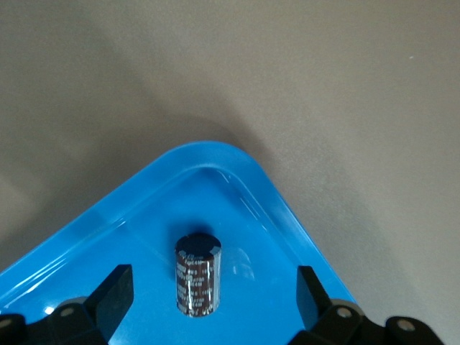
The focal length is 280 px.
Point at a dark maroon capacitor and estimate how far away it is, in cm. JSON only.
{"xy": [198, 251], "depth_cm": 17.2}
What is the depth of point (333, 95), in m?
0.164
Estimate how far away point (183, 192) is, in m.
0.178
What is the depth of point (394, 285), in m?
0.222
